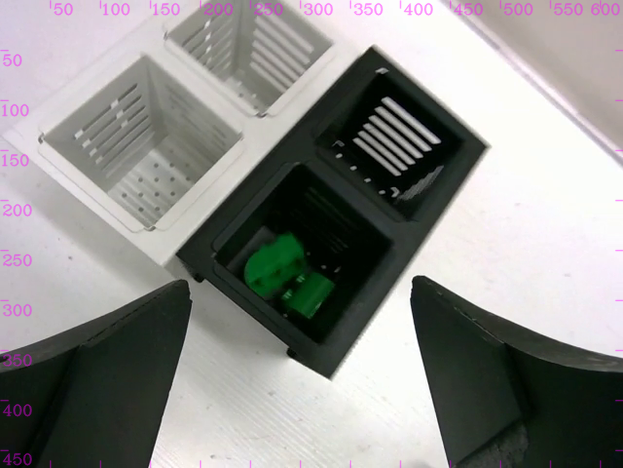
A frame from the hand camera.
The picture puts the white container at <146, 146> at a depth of 0.305 m.
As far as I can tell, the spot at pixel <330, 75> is 0.246 m from the camera.
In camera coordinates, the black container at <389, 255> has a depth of 0.229 m.
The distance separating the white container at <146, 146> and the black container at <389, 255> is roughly 0.211 m.
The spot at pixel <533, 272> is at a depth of 0.403 m.
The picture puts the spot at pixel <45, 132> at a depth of 0.199 m.
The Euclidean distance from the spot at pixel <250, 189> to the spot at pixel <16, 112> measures 0.250 m.
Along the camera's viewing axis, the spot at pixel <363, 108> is 0.295 m out.
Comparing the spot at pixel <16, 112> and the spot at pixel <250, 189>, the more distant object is the spot at pixel <16, 112>.
